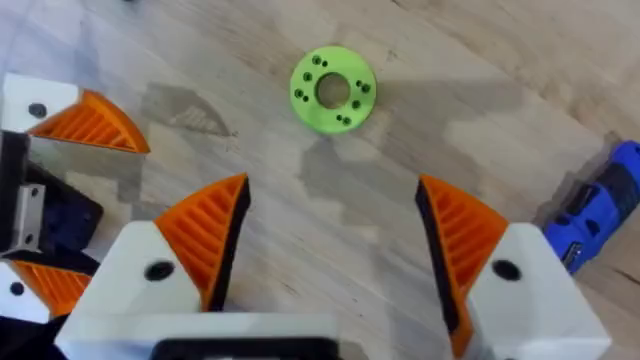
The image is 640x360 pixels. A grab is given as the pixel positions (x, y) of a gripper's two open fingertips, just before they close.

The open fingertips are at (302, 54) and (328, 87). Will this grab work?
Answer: Yes

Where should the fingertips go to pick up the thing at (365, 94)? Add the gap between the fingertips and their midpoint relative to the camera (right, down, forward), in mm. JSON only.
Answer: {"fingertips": [[334, 87], [348, 39]], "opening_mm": 50, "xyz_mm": [18, -115, 380]}

